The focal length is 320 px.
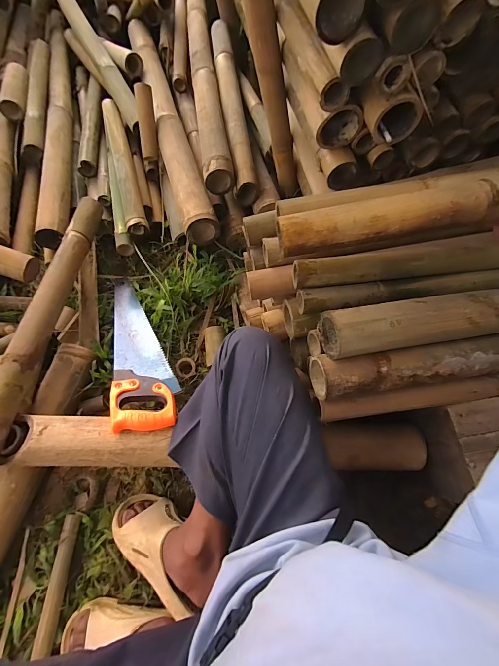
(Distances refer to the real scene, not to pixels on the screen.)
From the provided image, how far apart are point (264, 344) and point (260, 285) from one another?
0.103 m

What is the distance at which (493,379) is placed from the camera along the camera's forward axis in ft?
1.683

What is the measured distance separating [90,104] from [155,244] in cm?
62.0

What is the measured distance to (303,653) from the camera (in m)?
0.232

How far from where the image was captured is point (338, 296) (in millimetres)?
501

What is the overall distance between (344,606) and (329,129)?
67.4 centimetres

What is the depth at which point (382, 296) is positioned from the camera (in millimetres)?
509

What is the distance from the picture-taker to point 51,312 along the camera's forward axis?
707 mm

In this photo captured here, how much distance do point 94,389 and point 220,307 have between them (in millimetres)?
359

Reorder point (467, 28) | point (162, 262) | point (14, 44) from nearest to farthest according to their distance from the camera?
point (467, 28) → point (162, 262) → point (14, 44)

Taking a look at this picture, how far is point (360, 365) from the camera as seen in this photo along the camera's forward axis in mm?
463

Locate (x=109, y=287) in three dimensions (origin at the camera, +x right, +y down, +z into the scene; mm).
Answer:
(-385, -126, 877)

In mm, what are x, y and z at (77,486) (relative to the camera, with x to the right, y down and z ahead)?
(-359, 320, 666)

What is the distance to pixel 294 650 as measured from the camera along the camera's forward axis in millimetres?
240

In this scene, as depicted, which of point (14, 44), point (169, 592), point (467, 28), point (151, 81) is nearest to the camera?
point (467, 28)

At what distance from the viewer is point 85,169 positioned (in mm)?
981

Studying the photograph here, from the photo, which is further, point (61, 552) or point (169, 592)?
point (61, 552)

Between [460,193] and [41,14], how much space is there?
5.311ft

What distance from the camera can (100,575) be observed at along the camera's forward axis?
1.974 feet

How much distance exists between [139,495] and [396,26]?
2.794 feet

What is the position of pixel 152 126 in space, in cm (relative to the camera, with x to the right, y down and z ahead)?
(-28.8, -61.4, 94.6)

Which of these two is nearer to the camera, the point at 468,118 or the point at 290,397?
the point at 290,397

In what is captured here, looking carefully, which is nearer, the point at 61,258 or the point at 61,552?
the point at 61,552
